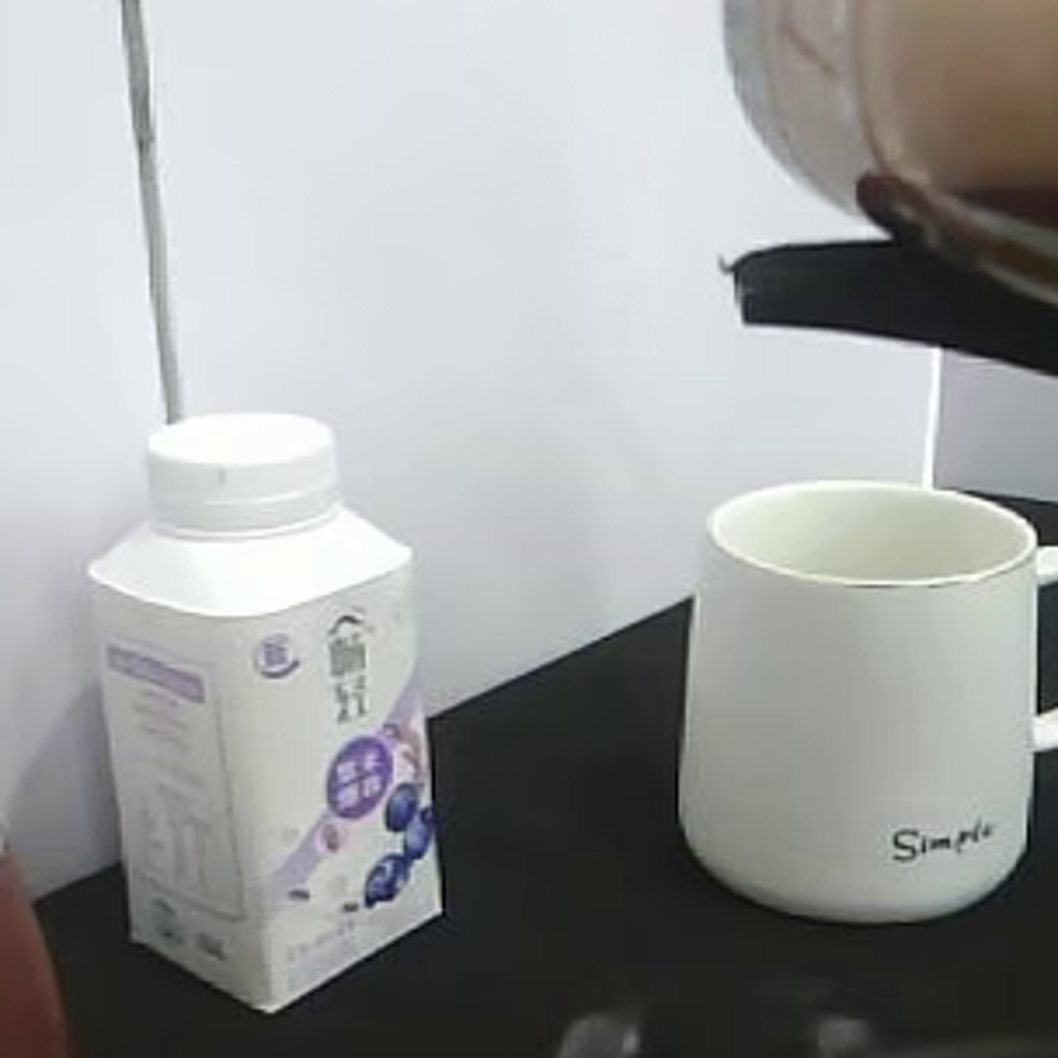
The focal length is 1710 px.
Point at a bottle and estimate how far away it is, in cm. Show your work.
Position in the image: (255, 617)
Edges: (235, 414), (293, 1000)
Span in pixels = √((293 − 235)² + (1000 − 414)²) = 589 px
Physical span ≈ 12.9 cm
Distance = focal length × physical span ÷ span in pixels = 1710 × 12.9 ÷ 589 = 37.5 cm
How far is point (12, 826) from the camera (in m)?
0.415
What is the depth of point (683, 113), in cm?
56.3
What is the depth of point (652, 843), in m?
0.453
